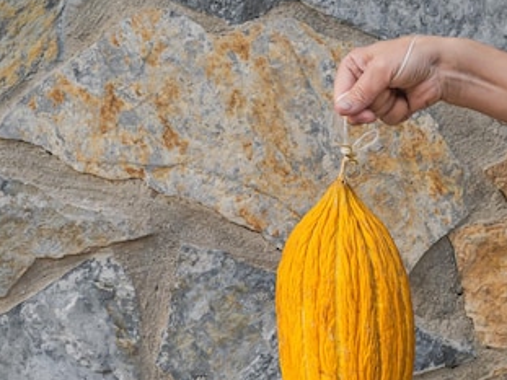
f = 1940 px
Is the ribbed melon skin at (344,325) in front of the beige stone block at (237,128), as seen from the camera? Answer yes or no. Yes
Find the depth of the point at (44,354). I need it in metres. Around 1.881 m.
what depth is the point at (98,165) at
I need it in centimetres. Estimated at 184.7 cm.
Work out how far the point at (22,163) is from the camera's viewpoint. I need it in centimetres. Depth: 186.7 cm.
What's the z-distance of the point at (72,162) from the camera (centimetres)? The camera is 185.4 cm from the point at (72,162).
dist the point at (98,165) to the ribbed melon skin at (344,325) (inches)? The distance is about 17.0 in.
